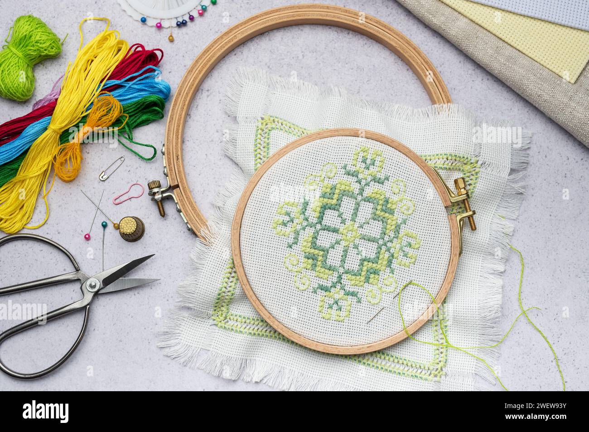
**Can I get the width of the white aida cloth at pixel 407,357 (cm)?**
Approx. 25.1 centimeters.

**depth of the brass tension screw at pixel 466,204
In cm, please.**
Approx. 49.6 centimeters.

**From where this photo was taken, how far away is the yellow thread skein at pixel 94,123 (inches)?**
Approx. 20.1 inches.

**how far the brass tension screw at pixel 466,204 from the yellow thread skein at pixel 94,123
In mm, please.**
Approx. 267 millimeters.

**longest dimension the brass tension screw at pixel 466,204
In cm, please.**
Approx. 3.8 centimeters.

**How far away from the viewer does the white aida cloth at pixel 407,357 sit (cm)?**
Approx. 50.4 centimeters.

